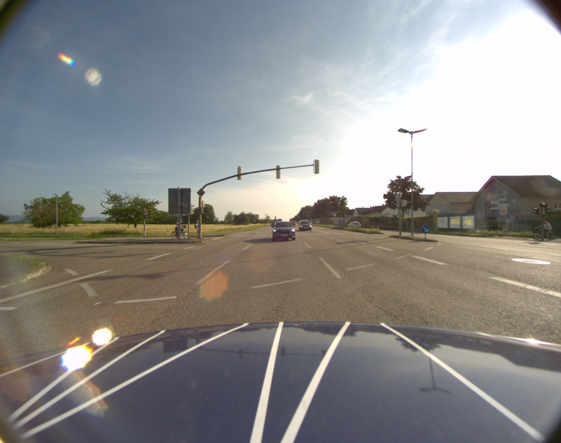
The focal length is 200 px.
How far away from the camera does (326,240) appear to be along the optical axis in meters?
16.0

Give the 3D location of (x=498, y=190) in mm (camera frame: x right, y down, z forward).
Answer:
(42725, -6583, 38710)

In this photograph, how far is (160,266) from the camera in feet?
26.3

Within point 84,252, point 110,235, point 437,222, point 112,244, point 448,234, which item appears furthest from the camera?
point 437,222

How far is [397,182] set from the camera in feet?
143

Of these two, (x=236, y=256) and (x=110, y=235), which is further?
(x=110, y=235)

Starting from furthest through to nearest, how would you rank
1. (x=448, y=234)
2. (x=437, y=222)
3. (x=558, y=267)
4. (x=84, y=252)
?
(x=437, y=222) > (x=448, y=234) > (x=84, y=252) > (x=558, y=267)

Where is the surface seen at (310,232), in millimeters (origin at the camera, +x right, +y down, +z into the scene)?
(3822, 1182, 26197)

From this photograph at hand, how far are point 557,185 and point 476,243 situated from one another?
45537 millimetres

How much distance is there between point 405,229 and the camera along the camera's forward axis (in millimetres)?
32078

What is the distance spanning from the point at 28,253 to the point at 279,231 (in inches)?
613

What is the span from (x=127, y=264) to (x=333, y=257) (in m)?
8.82

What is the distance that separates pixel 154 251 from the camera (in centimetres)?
1200

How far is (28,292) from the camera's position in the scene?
5112 millimetres

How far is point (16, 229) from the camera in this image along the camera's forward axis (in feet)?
89.0

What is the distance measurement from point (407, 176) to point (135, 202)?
194 ft

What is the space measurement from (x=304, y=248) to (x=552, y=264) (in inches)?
364

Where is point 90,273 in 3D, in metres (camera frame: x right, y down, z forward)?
(-6.73, 1.75, 6.94)

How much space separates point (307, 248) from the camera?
453 inches

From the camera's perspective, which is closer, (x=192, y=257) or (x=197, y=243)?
(x=192, y=257)

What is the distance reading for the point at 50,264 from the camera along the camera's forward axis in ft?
28.1

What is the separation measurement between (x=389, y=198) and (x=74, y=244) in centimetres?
4837

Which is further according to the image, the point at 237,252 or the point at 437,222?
the point at 437,222
